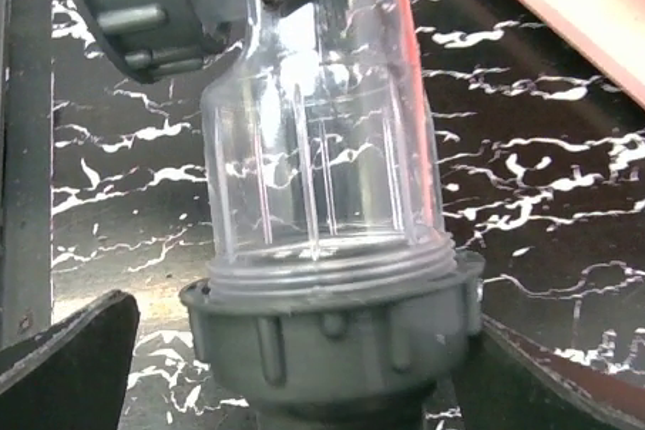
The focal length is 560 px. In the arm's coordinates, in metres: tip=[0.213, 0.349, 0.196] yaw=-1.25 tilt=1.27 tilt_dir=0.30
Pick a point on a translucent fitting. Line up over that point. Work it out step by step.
Translucent fitting: at (321, 144)
Going straight down, the gripper lands at: (283, 316)
Error right in the image ≈ 0.004 m
Error up in the image ≈ 0.020 m
Image right, in the arm's axes = (cos(yaw), sin(yaw)) = (cos(-1.25), sin(-1.25)) = (0.315, -0.949)
Image up, in the arm's axes = (-sin(yaw), cos(yaw)) = (0.949, 0.315)
Move = error right · image right + error up · image up = 0.004 · (0.315, -0.949) + 0.020 · (0.949, 0.315) = (0.020, 0.003) m
Goal = tip + move = (0.213, 0.349) + (0.020, 0.003) = (0.233, 0.352) m
Distance to move = √(0.020² + 0.003²) = 0.02022 m
Lined up already (within 0.02 m)? 0.02022 ≥ 0.02, so no
